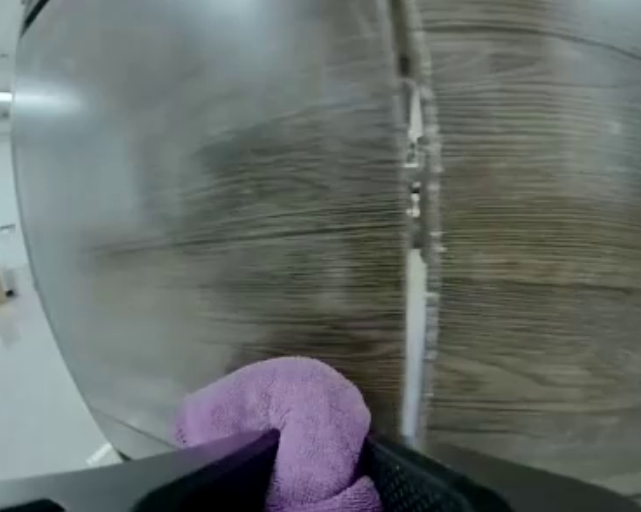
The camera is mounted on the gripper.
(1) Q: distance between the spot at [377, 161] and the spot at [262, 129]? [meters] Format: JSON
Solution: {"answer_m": 0.050}
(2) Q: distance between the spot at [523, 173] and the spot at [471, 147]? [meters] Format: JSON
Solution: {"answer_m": 0.022}
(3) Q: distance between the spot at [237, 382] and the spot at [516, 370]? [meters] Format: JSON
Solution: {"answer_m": 0.120}
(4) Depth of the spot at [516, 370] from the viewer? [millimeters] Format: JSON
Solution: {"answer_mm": 92}
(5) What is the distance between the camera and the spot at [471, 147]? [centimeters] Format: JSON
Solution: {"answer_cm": 8.8}
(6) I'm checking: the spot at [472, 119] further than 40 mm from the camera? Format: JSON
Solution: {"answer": true}
